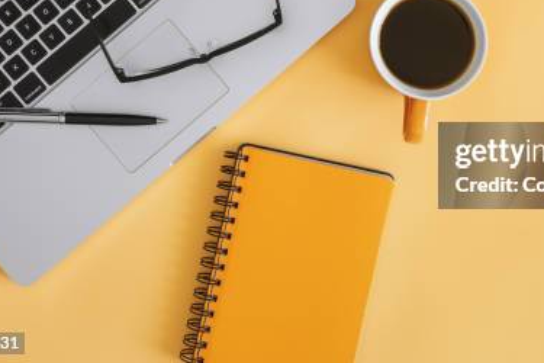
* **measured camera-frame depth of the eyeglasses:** 31 in.
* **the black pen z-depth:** 30 in.
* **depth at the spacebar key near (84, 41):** 31 in.
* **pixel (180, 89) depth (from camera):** 31 in.
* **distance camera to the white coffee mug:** 30 in.
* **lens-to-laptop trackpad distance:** 31 in.
